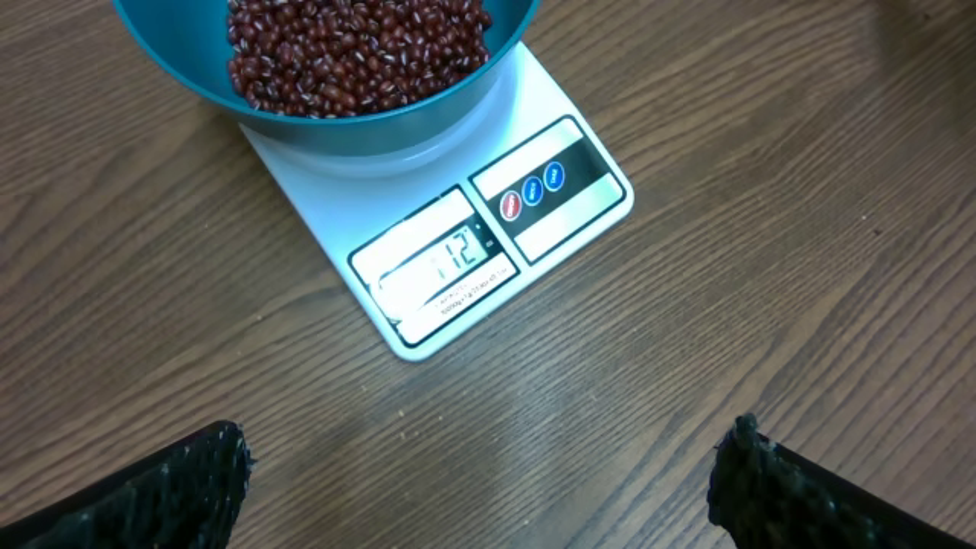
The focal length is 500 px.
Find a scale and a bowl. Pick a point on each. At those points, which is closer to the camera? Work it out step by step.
Scale: at (449, 218), depth ≈ 25.0 cm
Bowl: at (177, 28), depth ≈ 20.3 cm
Comparison: 20.3 < 25.0
Closer: bowl
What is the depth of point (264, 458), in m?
0.237
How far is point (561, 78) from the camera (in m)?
0.295
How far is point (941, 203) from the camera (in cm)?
29.7
